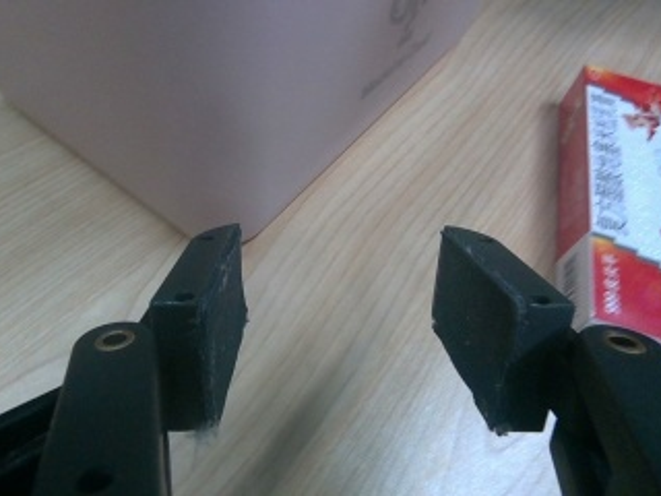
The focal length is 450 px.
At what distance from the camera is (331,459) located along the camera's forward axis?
0.439ft

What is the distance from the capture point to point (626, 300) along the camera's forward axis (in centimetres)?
15.0

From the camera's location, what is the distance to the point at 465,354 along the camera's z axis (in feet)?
0.30

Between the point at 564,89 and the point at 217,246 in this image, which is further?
the point at 564,89

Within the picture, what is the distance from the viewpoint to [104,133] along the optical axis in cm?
14.9

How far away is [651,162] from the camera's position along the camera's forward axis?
0.617ft

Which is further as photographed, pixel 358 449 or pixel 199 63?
pixel 358 449

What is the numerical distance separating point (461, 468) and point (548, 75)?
0.706ft

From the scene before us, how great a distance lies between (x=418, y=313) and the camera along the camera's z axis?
165mm

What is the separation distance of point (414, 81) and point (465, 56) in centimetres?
4.9

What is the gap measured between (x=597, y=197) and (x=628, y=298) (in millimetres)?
42

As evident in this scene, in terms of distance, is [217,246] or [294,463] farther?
[294,463]

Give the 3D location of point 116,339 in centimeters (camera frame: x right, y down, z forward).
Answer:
(-3.4, 1.5, 6.9)

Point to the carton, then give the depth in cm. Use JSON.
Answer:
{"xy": [639, 211], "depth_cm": 17.2}

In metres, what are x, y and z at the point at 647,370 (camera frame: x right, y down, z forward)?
(0.044, 0.017, 0.065)

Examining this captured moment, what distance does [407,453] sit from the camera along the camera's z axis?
138 millimetres

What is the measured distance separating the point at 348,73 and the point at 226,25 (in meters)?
0.07

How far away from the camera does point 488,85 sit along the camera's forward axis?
24.2cm
